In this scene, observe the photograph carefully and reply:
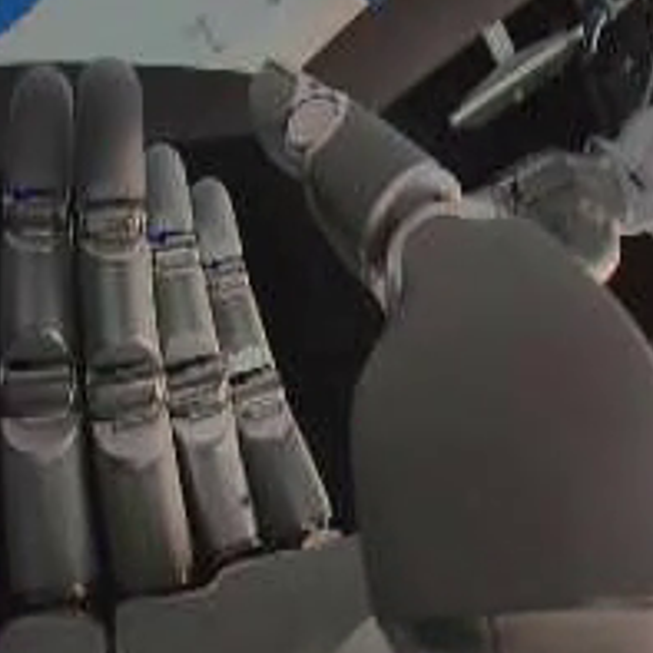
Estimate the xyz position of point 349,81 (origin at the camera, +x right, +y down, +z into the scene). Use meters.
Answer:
(0.027, -0.238, 0.509)

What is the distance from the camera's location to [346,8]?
32.7 cm

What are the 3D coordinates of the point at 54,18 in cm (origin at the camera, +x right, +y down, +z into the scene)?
(-12.6, -11.0, 16.3)

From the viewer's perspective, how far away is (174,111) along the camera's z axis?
1.096ft

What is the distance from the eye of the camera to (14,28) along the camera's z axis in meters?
0.151

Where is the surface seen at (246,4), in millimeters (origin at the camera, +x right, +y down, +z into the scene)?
(-51, -160, 249)

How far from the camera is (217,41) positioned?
269 mm

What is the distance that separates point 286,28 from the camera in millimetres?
307

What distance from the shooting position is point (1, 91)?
18.6 centimetres

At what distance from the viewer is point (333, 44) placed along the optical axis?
0.389m

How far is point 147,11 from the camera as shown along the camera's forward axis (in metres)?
0.201

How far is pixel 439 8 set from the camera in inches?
17.38
